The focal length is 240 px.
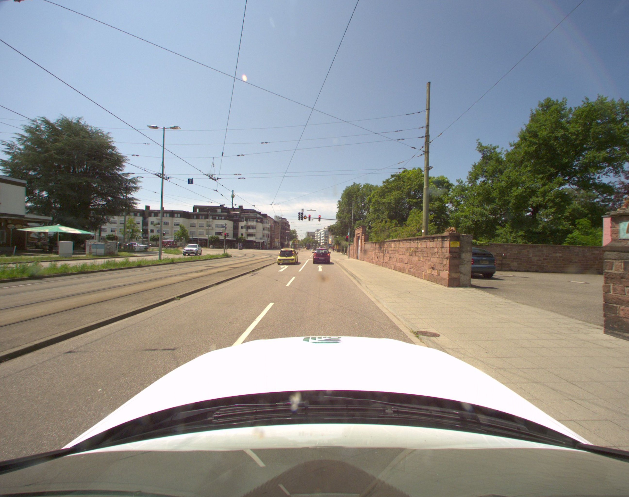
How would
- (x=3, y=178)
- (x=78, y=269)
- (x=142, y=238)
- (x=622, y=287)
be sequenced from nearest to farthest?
(x=622, y=287) < (x=78, y=269) < (x=3, y=178) < (x=142, y=238)

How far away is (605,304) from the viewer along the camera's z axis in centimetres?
404

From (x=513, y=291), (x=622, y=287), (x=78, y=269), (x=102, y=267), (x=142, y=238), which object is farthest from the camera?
(x=142, y=238)

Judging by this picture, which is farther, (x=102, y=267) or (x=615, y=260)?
(x=102, y=267)

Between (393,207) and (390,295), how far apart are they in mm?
23659

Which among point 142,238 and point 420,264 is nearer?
point 420,264

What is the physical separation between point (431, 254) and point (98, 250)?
30.7m

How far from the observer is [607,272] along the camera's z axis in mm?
4011

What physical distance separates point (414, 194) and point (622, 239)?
27.8 meters

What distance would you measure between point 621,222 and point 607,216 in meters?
0.20

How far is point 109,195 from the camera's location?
37.4 m

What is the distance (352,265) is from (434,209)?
1639 cm

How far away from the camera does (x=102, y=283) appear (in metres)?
8.92

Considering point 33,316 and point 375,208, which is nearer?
point 33,316

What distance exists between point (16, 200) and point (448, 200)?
47.6 meters

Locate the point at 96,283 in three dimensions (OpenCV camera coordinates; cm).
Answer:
(-830, 135, 879)

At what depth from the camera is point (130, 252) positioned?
105ft

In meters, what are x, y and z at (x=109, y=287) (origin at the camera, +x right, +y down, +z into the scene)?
(-7.27, 1.39, 8.17)

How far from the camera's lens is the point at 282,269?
55.4 feet

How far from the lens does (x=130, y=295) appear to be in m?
6.99

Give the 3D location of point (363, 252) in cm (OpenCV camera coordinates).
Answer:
(477, 56, 2514)

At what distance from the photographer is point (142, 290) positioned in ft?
26.1

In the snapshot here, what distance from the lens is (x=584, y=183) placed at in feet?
68.8
